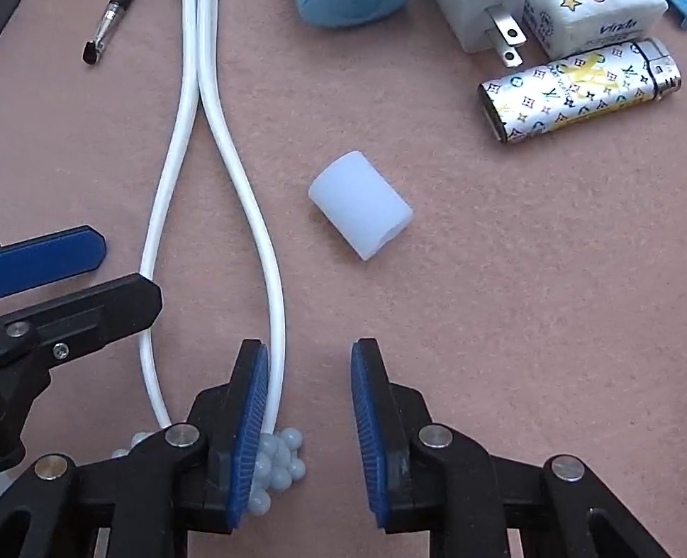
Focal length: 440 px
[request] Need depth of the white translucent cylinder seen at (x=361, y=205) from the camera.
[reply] approximately 12.8 cm
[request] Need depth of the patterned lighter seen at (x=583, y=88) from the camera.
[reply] approximately 11.8 cm
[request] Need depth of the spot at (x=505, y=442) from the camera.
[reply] approximately 12.3 cm
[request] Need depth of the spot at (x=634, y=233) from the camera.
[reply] approximately 12.0 cm
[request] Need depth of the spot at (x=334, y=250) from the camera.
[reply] approximately 14.0 cm
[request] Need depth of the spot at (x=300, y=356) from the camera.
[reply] approximately 13.8 cm
